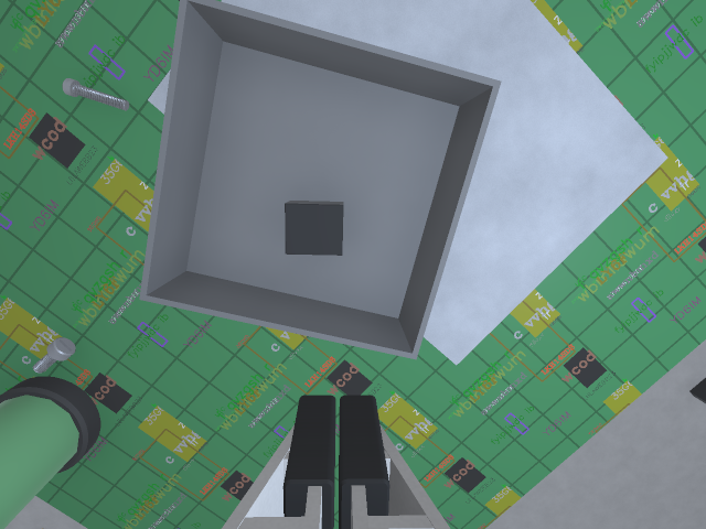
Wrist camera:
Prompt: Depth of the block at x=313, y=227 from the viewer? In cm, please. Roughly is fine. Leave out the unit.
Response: 29

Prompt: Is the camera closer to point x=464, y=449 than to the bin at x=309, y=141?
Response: No.

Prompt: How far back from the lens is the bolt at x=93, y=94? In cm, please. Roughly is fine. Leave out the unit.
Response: 30

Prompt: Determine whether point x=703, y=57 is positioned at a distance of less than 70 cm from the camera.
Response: Yes.

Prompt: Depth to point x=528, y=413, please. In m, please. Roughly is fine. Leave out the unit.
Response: 0.38

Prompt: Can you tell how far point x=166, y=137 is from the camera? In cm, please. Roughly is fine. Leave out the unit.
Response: 24

